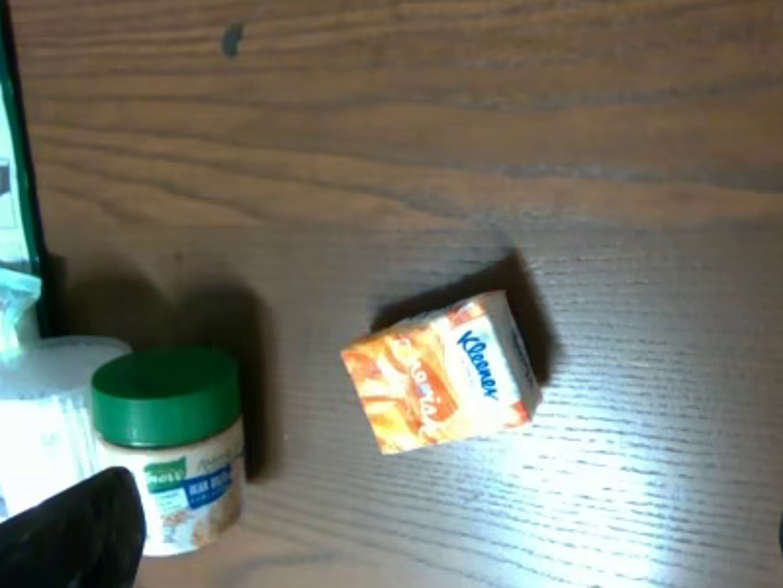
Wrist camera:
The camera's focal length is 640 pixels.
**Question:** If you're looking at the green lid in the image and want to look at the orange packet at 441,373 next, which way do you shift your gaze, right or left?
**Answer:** Right

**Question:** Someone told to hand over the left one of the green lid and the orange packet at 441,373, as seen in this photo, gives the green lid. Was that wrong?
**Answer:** No

